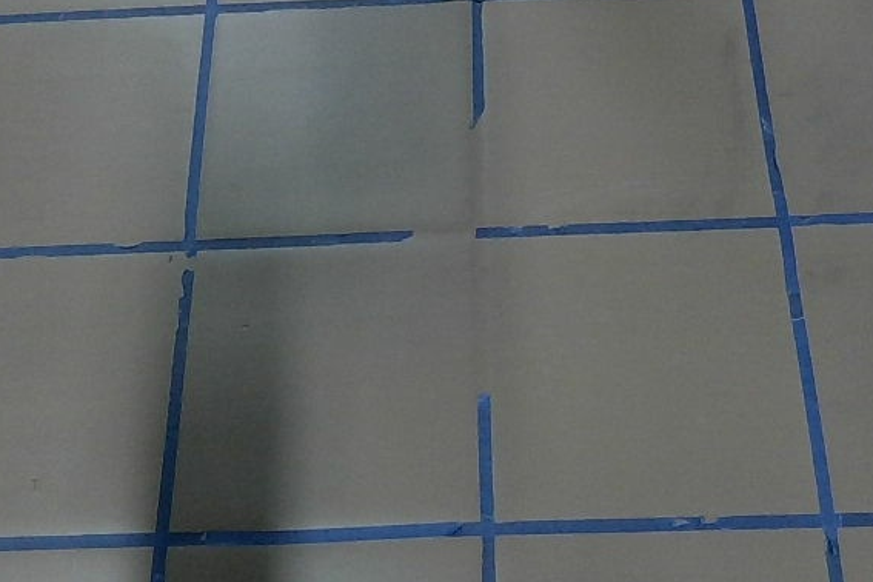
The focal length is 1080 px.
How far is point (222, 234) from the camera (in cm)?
90.0
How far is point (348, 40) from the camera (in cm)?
97.1
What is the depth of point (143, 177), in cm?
92.2
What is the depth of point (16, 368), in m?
0.860
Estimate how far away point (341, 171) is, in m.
0.912
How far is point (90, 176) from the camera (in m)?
0.932
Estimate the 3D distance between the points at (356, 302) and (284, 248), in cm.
7.8
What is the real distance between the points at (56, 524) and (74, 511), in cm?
1.6
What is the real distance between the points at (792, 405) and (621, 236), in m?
0.186
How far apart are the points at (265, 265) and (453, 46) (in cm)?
25.9
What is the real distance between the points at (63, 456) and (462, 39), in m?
0.482
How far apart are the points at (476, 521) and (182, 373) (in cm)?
25.9
